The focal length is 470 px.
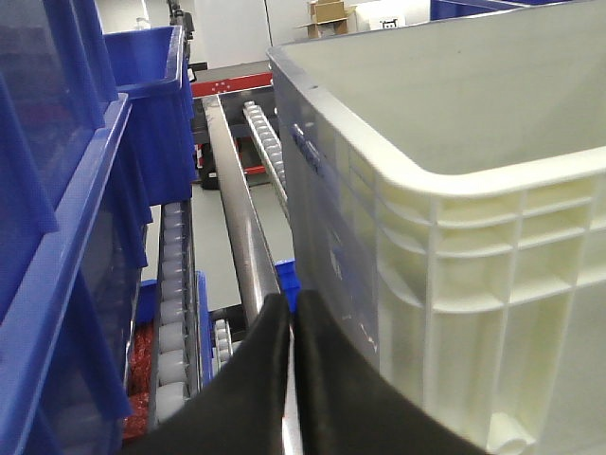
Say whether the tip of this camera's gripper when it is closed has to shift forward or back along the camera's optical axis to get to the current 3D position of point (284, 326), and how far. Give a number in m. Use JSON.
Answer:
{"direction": "back", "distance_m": 0.023}

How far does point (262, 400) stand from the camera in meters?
0.071

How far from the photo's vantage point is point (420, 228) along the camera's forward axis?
169 mm

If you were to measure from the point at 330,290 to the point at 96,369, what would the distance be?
0.544ft

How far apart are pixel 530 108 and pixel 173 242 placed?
1.404 ft

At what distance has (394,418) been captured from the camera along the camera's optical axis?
67 mm

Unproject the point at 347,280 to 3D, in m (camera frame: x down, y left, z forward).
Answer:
(0.042, -0.032, 0.264)

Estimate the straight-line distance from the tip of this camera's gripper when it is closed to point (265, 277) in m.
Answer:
0.330

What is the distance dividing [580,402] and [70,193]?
32.0cm

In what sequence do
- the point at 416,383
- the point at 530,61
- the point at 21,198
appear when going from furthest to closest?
the point at 530,61 > the point at 21,198 > the point at 416,383

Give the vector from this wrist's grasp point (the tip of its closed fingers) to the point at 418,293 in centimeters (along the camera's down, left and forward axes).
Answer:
(0.4, -5.1, 6.5)

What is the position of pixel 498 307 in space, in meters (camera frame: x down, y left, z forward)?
(0.038, -0.079, 0.178)

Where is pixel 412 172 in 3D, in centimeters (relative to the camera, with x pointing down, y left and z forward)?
(-1.2, -4.3, 16.7)

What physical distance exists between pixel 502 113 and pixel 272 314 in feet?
1.370

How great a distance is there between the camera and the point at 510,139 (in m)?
0.462

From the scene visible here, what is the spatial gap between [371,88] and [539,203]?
266 millimetres

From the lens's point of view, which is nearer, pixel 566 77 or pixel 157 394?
pixel 157 394

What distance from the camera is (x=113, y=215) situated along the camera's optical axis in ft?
1.459

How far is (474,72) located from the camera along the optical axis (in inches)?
16.68

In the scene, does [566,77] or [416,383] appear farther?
[566,77]

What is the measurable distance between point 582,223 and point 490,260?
0.121ft

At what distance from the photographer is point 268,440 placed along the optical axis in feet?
0.198

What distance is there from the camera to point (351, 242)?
0.240 meters

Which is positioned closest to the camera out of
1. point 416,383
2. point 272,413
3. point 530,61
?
point 272,413

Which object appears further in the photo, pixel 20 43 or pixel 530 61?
pixel 530 61

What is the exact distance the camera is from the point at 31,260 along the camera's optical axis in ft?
0.810

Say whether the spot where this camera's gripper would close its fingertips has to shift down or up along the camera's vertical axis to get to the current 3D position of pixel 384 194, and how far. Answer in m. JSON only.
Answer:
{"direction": "up", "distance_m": 0.035}
